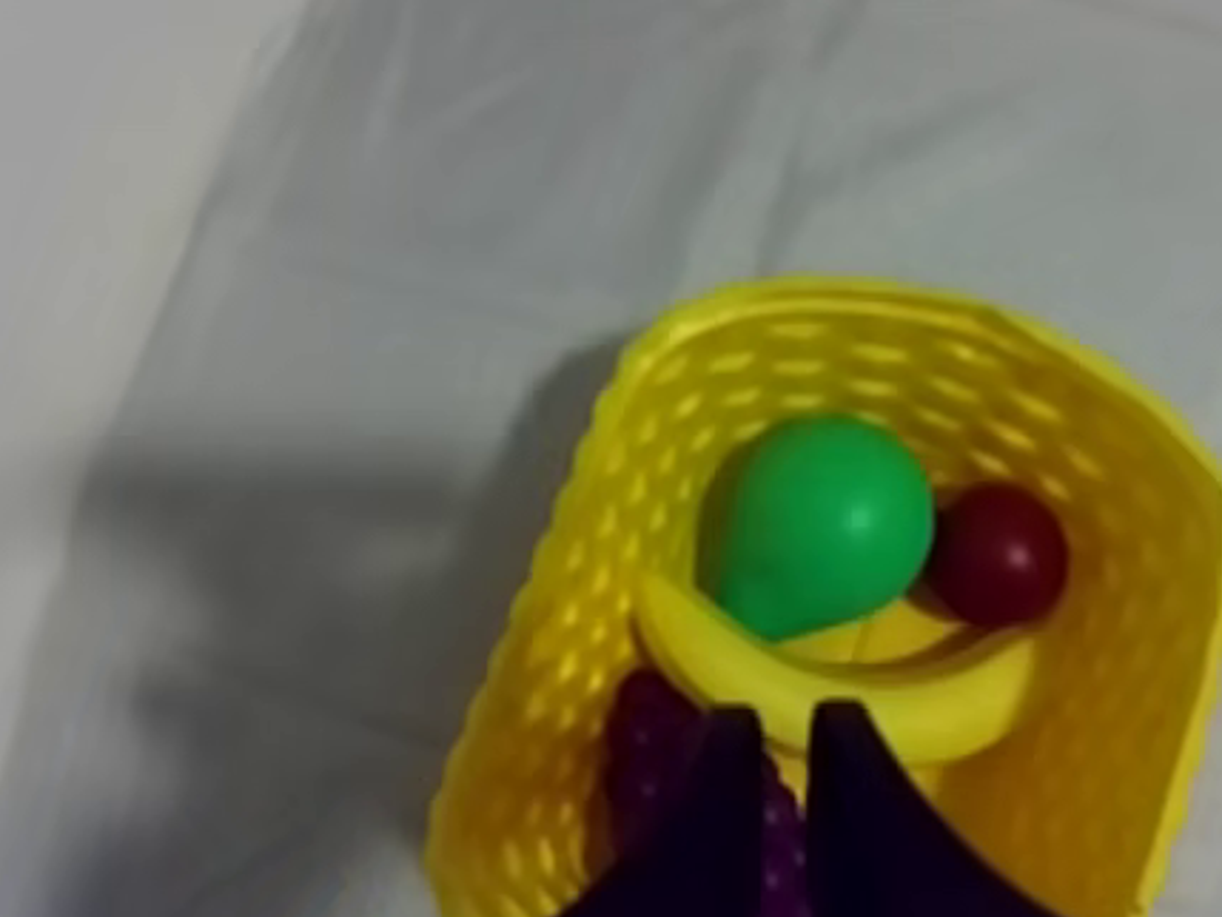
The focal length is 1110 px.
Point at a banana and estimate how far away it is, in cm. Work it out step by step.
Location: (944, 696)
Edge pixels: (651, 652), (1023, 706)
Size in pixels = sqrt((1023 - 651)^2 + (706 - 652)^2) = 376 px
Actual size ≈ 12.7 cm
Depth = focal length * actual size / size in pixels = 1110 * 12.7 / 376 = 37.5 cm
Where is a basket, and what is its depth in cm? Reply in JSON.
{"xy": [1009, 402], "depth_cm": 35.1}
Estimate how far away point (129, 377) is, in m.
0.435
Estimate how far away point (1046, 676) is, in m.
0.368
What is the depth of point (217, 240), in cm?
45.7
